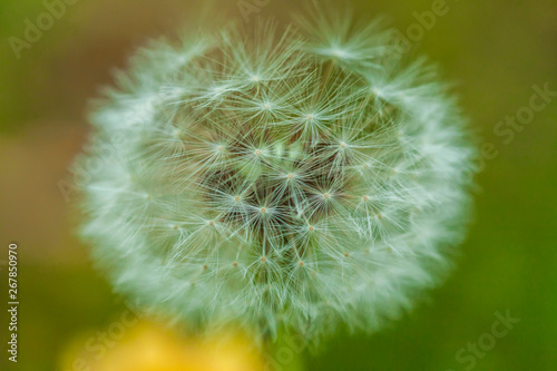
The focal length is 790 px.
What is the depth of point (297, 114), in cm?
8.5
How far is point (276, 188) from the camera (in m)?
0.083
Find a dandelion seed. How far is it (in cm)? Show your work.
Position in the image: (277, 177)
Endpoints: (84, 187), (471, 167)
Apparent span = sqrt((471 - 84)**2 + (187 - 167)**2) = 388 px
Real span ~ 4.4 cm
Depth = focal length * real span / apparent span = 790 * 4.4 / 388 = 9.0 cm
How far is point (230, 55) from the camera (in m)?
0.091
